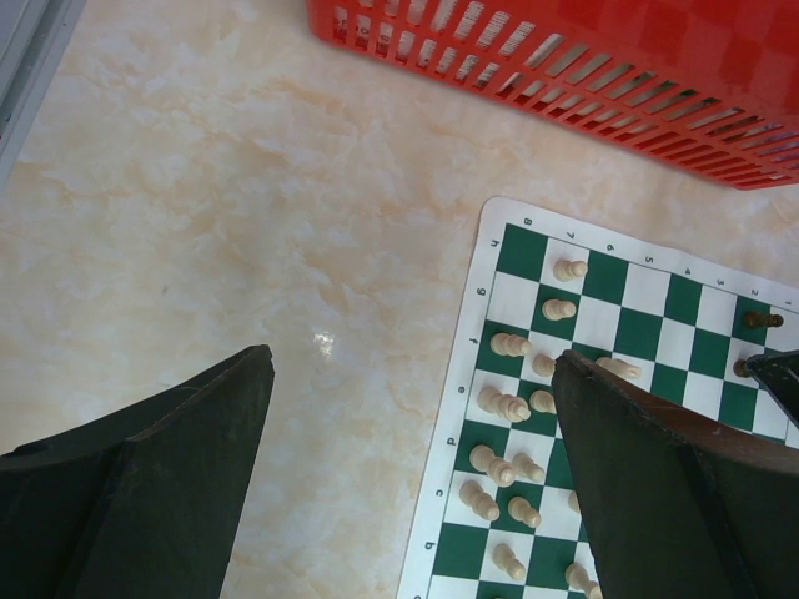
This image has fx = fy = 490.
Input: Someone behind the camera has a finger on the dark pawn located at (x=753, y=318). Should I tell them to slide it right or left to reach the cream turned chessmen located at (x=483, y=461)?
Output: left
Input: If the dark pawn is struck on the side facing toward the cream turned chessmen, which way does it get knocked from the camera's view, left or right?
Output: right
Input: Turn the image a quarter turn anticlockwise: which of the dark pawn or the cream turned chessmen is then nearer the left-hand edge?
Output: the dark pawn
Input: Suppose the wrist-camera picture is spun 180 degrees. Of the cream turned chessmen or the dark pawn, which ends up closer to the image's top?
Output: the cream turned chessmen
